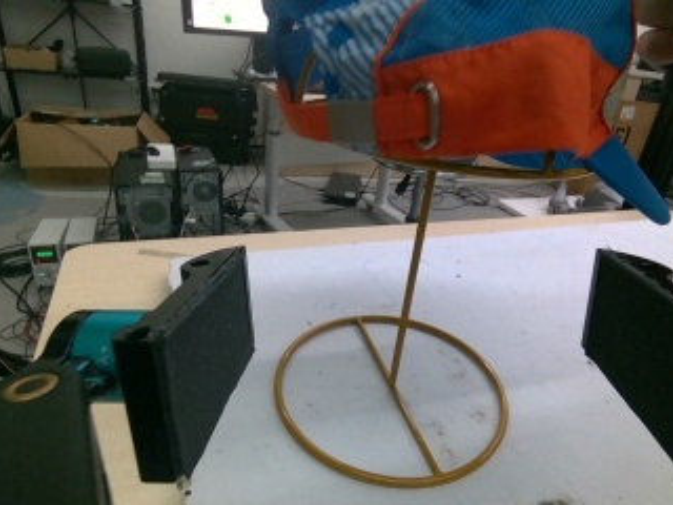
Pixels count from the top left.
- Could you check if the point at 5,81 is closer to the camera than 260 in?
- yes
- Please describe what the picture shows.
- The picture shows a blue and orange cap on a gold wire stand on a white-topped table, with dark gripper jaws at the sides and boxes, cables and electronic equipment in the background.
- Is the point at 537,200 at a shallower depth than the small box at 47,253?
- no
- How far off is the small box at 47,253 from the point at 537,200? Roughly is fine.
- around 97 in
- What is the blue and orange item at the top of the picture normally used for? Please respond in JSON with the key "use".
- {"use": "worn on the head, for example to shade the face from the sun"}
- Please estimate how far the point at 659,51 lies from the point at 198,430. Roughly is fine.
- around 9 in
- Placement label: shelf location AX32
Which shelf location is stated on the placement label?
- The stated shelf location is AX32.
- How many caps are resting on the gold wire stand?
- One cap
